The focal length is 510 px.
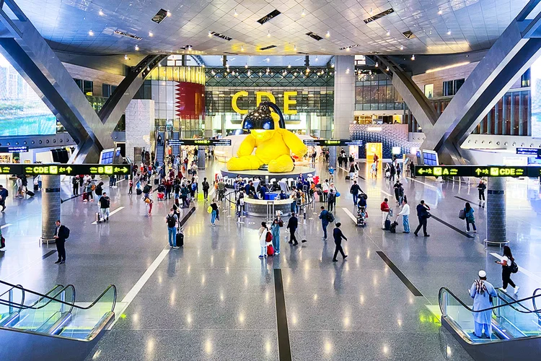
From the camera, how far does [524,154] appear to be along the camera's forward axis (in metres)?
29.9

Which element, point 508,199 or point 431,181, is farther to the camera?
point 431,181

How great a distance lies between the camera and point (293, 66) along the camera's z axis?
7875cm

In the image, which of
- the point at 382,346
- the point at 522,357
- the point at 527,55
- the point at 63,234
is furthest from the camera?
the point at 527,55

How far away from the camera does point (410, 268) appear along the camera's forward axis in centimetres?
1230

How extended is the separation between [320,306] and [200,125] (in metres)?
61.4

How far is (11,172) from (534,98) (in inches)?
1253

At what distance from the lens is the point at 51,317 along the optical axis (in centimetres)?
740

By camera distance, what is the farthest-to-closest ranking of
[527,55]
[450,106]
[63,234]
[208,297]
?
[450,106] → [527,55] → [63,234] → [208,297]

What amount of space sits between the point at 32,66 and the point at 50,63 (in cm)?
80

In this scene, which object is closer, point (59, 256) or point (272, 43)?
point (59, 256)

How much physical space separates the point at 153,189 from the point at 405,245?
57.2 feet

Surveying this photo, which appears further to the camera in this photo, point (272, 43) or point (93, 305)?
point (272, 43)

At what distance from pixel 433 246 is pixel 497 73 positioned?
1382 cm

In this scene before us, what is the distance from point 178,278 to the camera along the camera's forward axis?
11.5 m

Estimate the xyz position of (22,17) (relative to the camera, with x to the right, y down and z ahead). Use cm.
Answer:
(-1002, -658, 2067)

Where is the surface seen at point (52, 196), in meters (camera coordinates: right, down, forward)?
(-6.49, 0.48, 15.20)

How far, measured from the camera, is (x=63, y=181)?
111 ft

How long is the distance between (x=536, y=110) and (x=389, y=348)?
99.9 feet

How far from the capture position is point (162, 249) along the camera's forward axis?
1435 cm

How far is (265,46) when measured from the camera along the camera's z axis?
35312mm

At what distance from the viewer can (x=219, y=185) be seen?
23.2 meters

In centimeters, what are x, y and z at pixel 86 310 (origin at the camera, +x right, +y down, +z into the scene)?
(-288, 205, 803)
